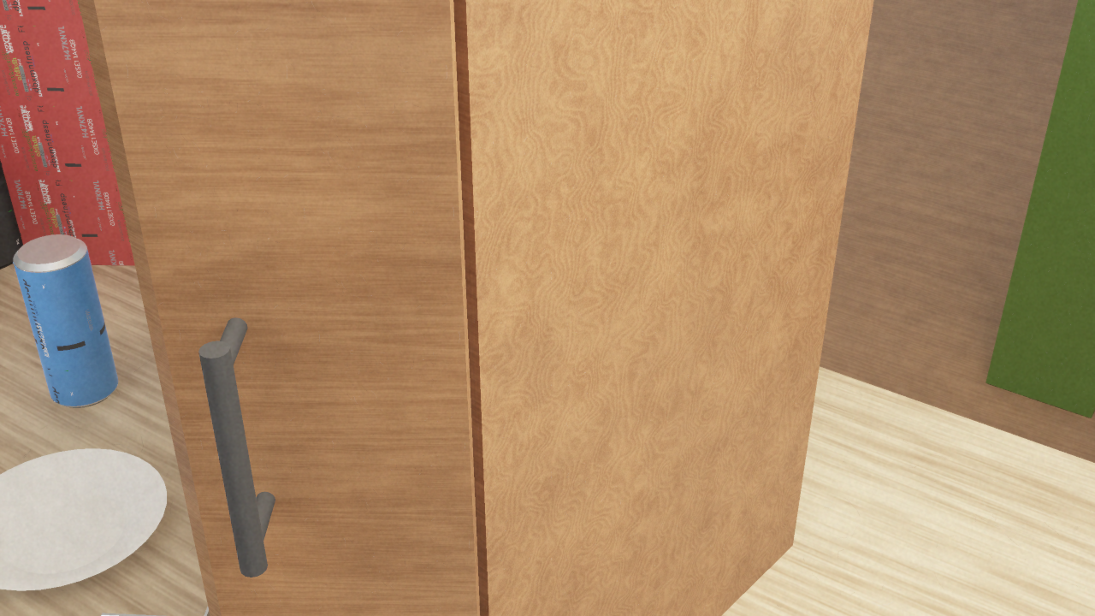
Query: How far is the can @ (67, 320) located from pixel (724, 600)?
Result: 532 mm
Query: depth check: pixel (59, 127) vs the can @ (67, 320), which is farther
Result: Pixel (59, 127)
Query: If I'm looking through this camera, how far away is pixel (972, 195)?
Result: 3130 mm
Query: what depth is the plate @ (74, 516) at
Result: 859 mm
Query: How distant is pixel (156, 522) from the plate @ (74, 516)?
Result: 73 mm
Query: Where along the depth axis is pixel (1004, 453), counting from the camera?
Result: 923 mm
